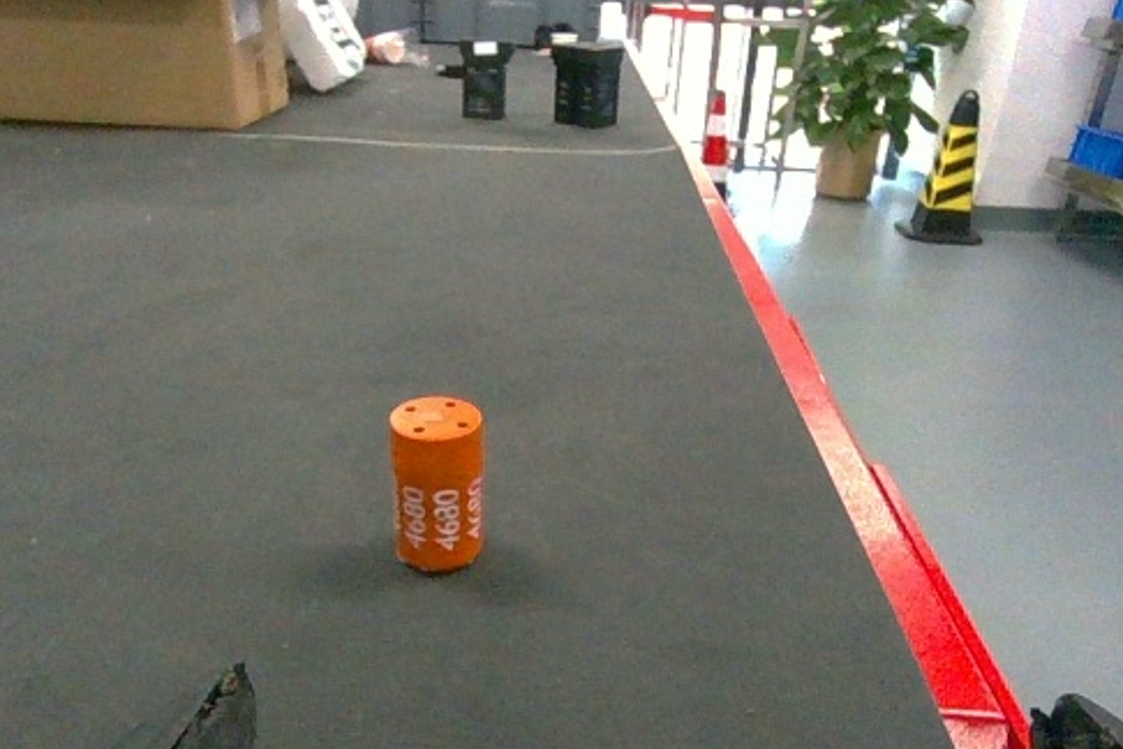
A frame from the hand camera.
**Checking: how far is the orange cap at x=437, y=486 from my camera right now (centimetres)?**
44.2 cm

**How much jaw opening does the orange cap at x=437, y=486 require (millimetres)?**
41 mm

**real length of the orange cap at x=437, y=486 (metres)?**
0.088 m

